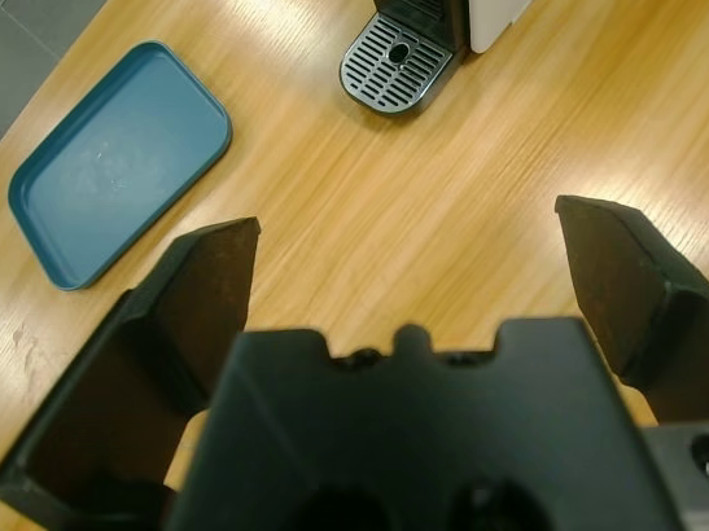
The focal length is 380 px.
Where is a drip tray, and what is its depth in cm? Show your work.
Pixel: (392, 65)
Edges: (371, 108), (414, 33)
Apparent span = sqrt((414 - 371)**2 + (108 - 33)**2) = 86 px
Physical span ~ 7.5 cm
Distance from the camera = focal length * physical span / apparent span = 380 * 7.5 / 86 = 33.1 cm
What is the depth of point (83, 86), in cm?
41.9
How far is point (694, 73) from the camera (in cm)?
30.4
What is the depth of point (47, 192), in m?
0.398
